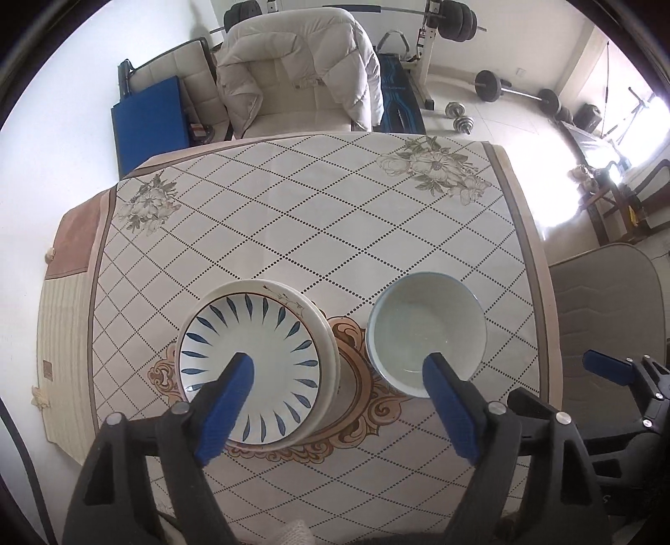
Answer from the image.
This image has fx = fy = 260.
Prompt: I'm trying to tell which is farther from the camera, the surface at 365,173 or the brown scroll medallion located at 356,402.
Response: the surface at 365,173

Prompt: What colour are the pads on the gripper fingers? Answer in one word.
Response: Blue

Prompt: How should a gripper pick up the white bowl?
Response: Gently, by its rim

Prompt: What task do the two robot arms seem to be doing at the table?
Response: They seem to be handling or arranging a stack of plates and a bowl.

Prompt: what is distance between the brown scroll medallion located at 356,402 and the surface at 489,107
No need to be exact.
Response: 225 cm

Prompt: How much distance separates the camera from the surface at 259,480? No need to be exact.
Response: 27 cm

